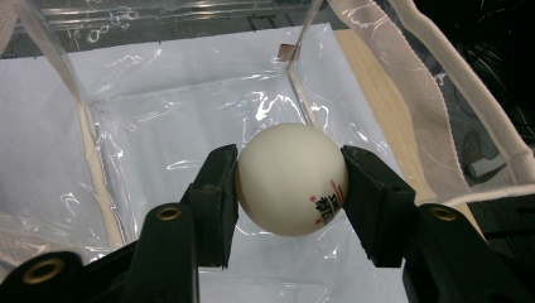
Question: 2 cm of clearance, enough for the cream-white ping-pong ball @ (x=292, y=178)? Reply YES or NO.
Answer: NO

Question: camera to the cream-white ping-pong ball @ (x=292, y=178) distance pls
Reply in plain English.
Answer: In camera coordinates, the cream-white ping-pong ball @ (x=292, y=178) has a depth of 7.9 cm.

